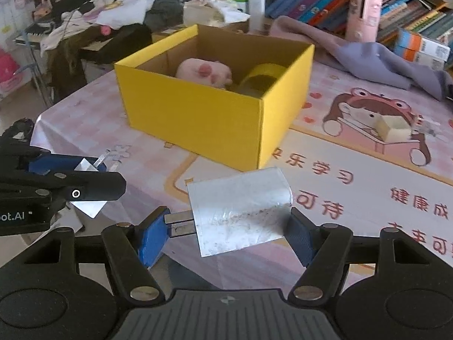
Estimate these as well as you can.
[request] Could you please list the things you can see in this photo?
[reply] There is a yellow open box holding a pink plush toy and a yellow round item, a silvery-white object in a black gripper, a printed tablecloth, a greyish-purple cloth, a small cream block, books and a pink bottle-like item.
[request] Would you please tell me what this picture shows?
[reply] A black gripper holds a silvery-white object above a table with a pink-and-white printed cloth, with a yellow open box in front of it and books and other items in the background.
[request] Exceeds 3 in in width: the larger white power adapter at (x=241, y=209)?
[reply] No
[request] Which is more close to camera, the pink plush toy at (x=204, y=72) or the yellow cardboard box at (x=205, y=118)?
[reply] yellow cardboard box
